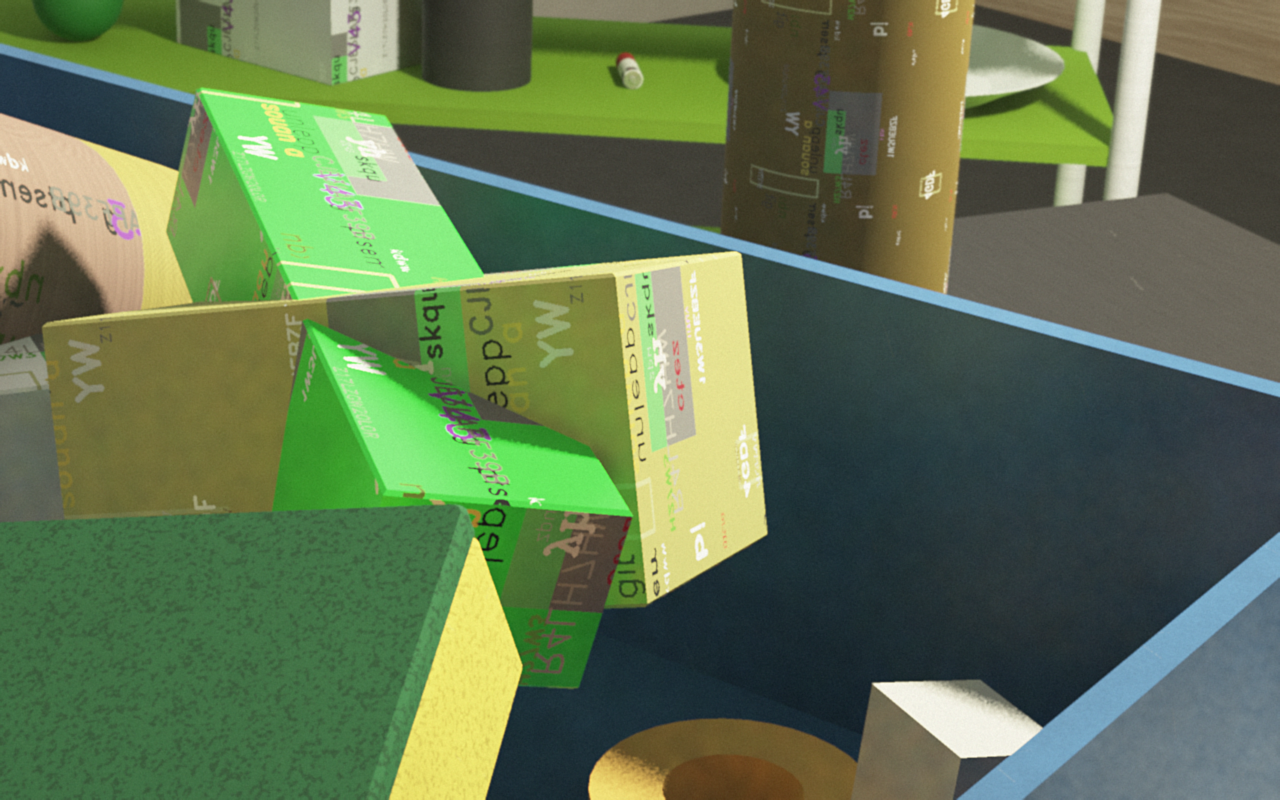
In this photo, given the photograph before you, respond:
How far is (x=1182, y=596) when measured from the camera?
53.5 cm

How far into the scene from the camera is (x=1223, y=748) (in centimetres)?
42.6

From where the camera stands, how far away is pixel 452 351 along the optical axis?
0.470m

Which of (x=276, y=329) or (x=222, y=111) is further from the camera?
(x=222, y=111)

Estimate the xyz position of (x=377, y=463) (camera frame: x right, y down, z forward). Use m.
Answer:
(-0.047, 0.011, 0.432)

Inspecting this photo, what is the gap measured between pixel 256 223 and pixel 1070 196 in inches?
58.29

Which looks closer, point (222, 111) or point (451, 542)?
point (451, 542)

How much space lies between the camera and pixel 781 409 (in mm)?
588

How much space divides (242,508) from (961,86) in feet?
1.141

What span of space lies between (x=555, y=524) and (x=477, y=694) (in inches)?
2.39

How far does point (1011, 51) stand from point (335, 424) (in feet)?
4.648

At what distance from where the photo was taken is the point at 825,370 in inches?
22.69

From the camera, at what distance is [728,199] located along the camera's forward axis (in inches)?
30.68

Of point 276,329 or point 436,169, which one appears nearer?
point 276,329

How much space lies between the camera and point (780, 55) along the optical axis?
742 millimetres

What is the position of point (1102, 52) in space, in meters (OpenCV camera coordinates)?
(0.781, -0.586, 4.059)

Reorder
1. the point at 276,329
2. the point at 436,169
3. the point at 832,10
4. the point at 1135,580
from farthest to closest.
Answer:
the point at 832,10 > the point at 436,169 > the point at 1135,580 > the point at 276,329

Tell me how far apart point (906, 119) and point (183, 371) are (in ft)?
1.047

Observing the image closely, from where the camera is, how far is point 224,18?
1751mm

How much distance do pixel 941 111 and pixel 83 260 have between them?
0.286 metres

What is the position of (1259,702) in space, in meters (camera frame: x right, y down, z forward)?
(0.112, 0.055, 0.436)

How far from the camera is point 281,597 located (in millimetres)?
377

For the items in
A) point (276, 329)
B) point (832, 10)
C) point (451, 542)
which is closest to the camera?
point (451, 542)
